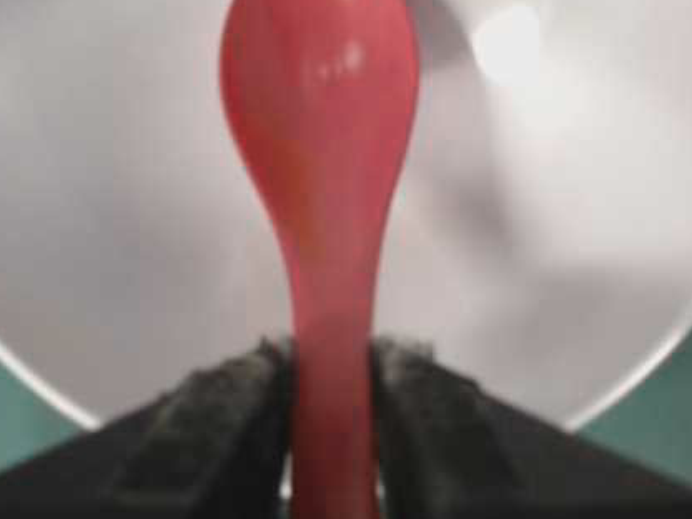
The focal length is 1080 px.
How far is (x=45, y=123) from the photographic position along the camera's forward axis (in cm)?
21.3

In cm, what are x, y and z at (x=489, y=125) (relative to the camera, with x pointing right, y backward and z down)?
(2.8, -21.0, -2.6)

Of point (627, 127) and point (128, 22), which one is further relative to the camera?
point (128, 22)

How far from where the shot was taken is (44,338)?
0.20m

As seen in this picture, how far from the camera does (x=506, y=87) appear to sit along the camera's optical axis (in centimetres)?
20.9

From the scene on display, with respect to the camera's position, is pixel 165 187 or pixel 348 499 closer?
pixel 348 499

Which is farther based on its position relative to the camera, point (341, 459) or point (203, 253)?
point (203, 253)

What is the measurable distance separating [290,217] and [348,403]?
0.03 meters

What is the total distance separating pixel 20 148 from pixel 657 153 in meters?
0.12

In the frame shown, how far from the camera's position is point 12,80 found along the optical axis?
0.690 feet

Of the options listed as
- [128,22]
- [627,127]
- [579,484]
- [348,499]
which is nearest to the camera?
[579,484]

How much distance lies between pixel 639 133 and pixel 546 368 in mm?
43

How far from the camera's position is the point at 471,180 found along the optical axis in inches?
8.32

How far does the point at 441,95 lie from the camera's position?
0.701 feet

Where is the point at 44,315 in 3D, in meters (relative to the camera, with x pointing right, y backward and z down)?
(-0.056, -0.200, 0.010)

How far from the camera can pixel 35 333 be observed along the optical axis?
0.20 meters

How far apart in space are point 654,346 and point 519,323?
33mm

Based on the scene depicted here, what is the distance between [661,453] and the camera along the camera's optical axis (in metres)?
0.23

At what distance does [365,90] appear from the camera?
0.18 metres

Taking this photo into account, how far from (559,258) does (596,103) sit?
0.03 metres

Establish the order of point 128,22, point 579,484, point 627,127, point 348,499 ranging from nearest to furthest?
1. point 579,484
2. point 348,499
3. point 627,127
4. point 128,22

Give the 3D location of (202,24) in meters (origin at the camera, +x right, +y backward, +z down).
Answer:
(-0.029, -0.220, -0.047)

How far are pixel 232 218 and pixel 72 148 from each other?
34mm
